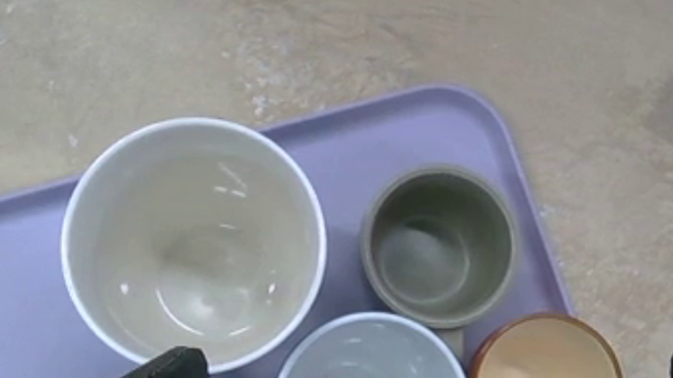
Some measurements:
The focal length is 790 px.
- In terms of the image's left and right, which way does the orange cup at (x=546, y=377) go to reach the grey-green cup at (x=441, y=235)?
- left
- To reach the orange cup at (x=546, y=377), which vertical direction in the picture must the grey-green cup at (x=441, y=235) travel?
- down
